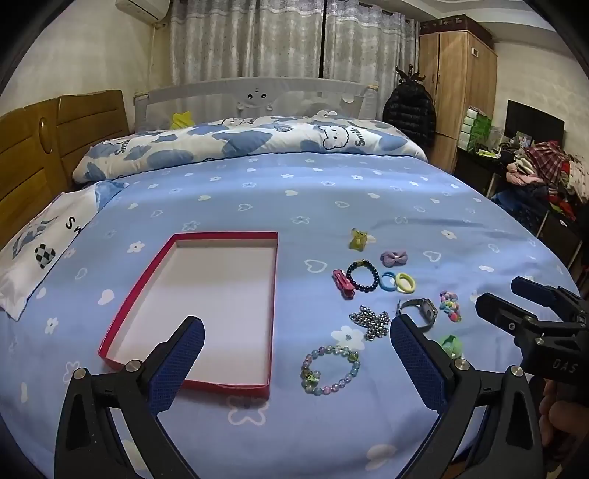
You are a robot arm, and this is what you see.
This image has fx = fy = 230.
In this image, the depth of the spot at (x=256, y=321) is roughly 27.6 centimetres.
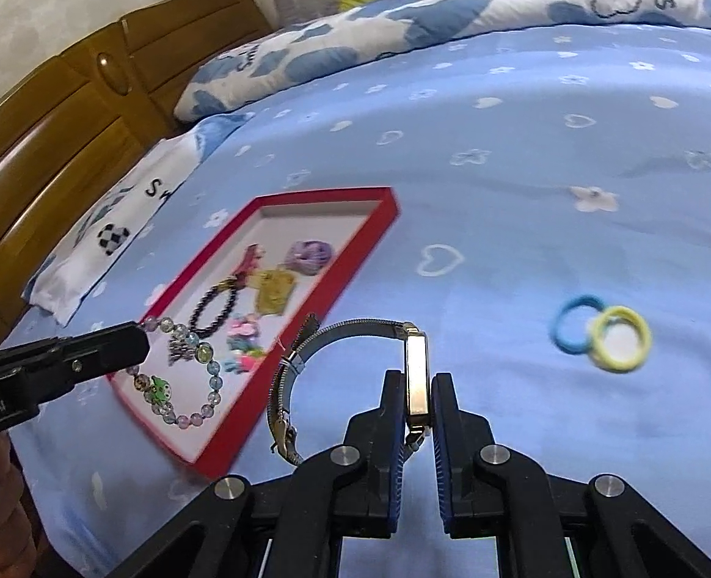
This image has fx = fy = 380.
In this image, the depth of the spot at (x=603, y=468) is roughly 13.6 centimetres.
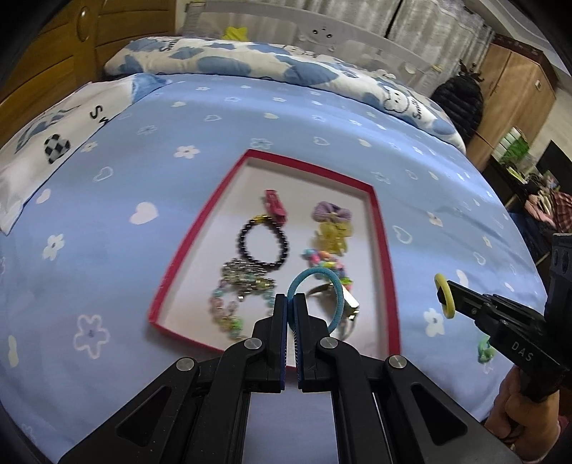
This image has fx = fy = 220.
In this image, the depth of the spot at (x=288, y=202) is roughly 29.9 centimetres.
